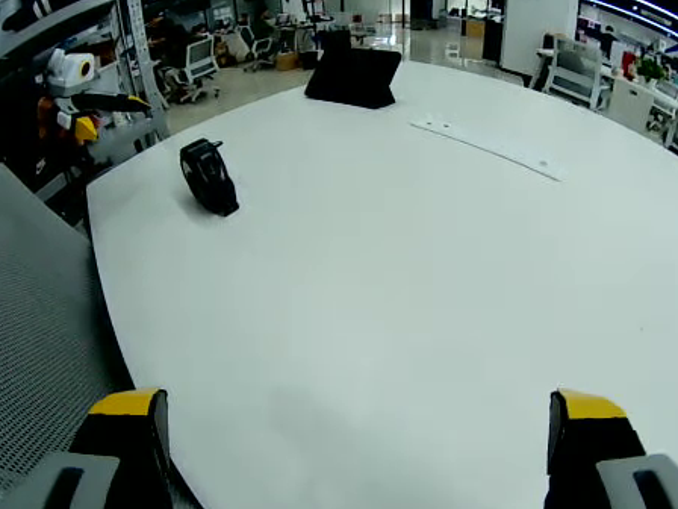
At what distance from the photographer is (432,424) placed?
0.658 ft

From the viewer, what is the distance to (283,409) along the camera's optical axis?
0.22 meters

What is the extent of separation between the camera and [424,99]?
70.1cm

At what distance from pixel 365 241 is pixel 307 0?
6.40 m

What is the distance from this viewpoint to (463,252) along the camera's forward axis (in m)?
0.32

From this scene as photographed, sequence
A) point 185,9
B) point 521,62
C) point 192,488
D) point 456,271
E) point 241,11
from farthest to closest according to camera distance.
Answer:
point 241,11 → point 185,9 → point 521,62 → point 456,271 → point 192,488

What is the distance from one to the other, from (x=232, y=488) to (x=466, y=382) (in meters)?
0.19

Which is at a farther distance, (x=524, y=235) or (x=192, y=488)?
(x=524, y=235)

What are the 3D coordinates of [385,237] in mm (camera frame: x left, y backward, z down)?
(-50, -348, -19)

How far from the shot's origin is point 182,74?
3339 mm

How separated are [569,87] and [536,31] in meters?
2.46

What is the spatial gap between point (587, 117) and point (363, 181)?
792 millimetres

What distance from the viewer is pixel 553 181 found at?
418 millimetres

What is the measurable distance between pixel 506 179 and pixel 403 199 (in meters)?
0.17

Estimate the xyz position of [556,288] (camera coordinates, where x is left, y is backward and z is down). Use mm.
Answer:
(-221, -273, 37)

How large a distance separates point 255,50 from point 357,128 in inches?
194.41

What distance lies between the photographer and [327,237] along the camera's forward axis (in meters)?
0.35

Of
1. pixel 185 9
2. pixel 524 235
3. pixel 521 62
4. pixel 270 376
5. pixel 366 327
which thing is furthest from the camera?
pixel 185 9

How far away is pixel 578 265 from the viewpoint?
291 mm

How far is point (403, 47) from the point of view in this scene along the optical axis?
4.44 m

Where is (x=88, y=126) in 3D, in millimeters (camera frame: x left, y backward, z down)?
(338, -307, -167)

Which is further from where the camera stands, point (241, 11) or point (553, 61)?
point (241, 11)

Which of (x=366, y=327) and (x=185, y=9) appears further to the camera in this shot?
(x=185, y=9)
